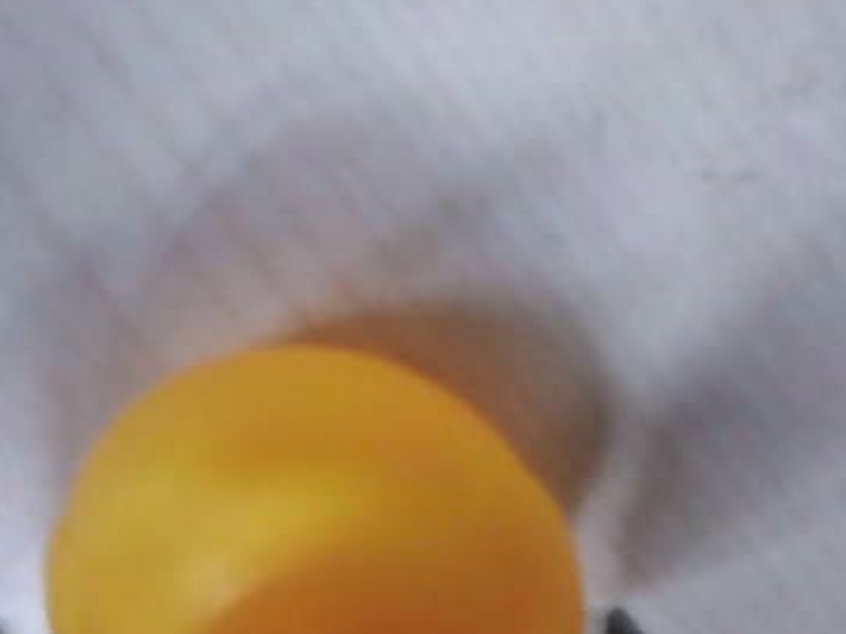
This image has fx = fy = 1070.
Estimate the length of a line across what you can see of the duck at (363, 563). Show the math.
Physical size ≈ 4.6 cm
Edge pixels: (48, 563), (576, 563)
Size in the image = 576 - 48 = 528 px
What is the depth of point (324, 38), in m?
0.09
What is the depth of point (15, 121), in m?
0.09
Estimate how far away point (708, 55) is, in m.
0.09
